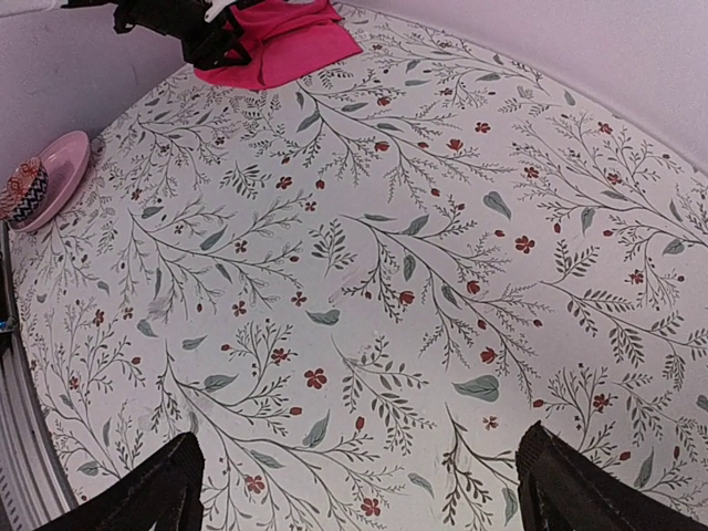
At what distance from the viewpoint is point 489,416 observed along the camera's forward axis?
0.239 meters

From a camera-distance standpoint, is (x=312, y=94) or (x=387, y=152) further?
(x=312, y=94)

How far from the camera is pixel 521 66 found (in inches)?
15.75

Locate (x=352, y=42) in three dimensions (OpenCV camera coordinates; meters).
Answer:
(-0.006, -0.312, 0.473)

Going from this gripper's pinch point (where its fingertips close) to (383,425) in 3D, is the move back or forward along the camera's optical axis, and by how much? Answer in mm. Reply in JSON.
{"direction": "forward", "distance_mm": 156}

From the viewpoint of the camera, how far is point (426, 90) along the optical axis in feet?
1.317

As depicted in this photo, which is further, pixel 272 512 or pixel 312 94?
pixel 312 94

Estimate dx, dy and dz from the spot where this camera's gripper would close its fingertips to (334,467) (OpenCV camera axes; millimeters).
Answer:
(-17, 93, 148)

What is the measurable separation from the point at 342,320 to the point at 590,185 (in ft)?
0.864

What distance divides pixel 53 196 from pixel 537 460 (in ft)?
2.164

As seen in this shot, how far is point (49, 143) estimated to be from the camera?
50.1 centimetres

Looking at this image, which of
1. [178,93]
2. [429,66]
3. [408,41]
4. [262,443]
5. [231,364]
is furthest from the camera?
[178,93]

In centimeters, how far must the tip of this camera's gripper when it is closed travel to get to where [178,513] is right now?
5.3

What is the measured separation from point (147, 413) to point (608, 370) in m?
0.383

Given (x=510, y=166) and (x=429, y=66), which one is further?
(x=429, y=66)

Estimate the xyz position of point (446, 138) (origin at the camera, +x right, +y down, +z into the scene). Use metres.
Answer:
(0.091, -0.125, 0.361)

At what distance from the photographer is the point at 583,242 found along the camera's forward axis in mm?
284

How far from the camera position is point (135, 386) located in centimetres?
29.4

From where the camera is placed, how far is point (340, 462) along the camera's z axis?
0.242m

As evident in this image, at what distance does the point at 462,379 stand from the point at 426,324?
1.98 inches

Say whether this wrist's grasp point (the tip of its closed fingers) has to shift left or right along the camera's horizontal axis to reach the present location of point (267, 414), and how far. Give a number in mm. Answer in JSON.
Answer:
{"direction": "left", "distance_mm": 69}

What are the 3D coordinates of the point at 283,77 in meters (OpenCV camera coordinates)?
(-0.097, -0.248, 0.459)

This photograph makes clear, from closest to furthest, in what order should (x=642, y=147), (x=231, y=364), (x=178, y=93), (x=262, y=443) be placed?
(x=262, y=443)
(x=231, y=364)
(x=642, y=147)
(x=178, y=93)

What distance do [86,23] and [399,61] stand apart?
522 millimetres

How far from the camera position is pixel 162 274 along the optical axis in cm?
34.6

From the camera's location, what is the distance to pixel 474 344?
26.5 centimetres

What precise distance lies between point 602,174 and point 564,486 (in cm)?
34.2
